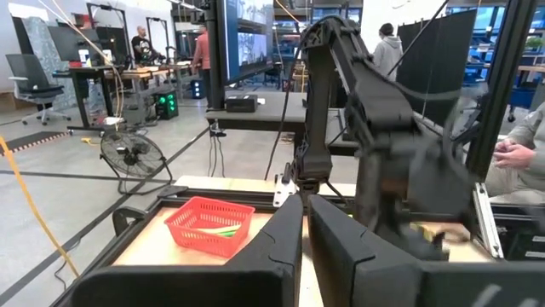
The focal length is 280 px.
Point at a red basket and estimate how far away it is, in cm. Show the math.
Pixel: (205, 212)
Edge pixels: (172, 215), (247, 234)
Size in pixels = √((247 − 172)² + (234 − 215)²) = 77 px
Physical size ≈ 16.0 cm
Distance from the camera = focal length × physical size ÷ size in pixels = 280 × 16.0 ÷ 77 = 58.2 cm
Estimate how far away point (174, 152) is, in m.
3.26
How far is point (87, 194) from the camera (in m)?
2.37
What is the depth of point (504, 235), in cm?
62.9
